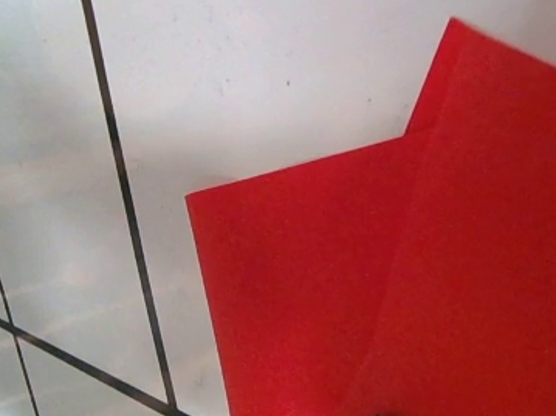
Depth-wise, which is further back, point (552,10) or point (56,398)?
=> point (56,398)
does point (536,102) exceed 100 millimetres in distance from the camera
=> nope
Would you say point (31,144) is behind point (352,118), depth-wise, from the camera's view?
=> yep
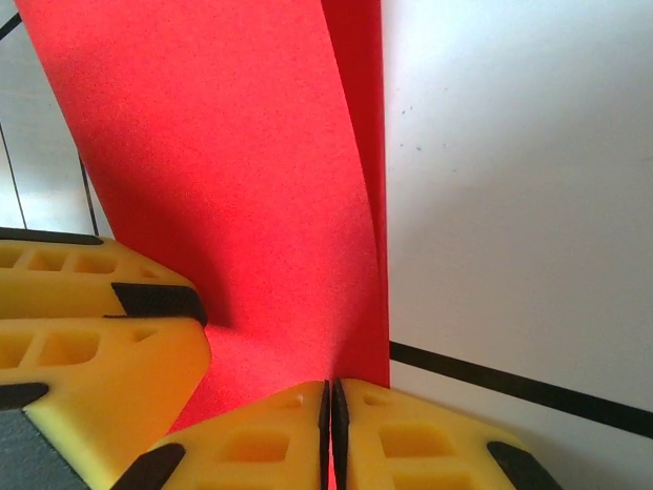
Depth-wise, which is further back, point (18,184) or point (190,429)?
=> point (18,184)
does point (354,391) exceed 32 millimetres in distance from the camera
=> yep
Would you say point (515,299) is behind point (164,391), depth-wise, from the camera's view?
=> nope
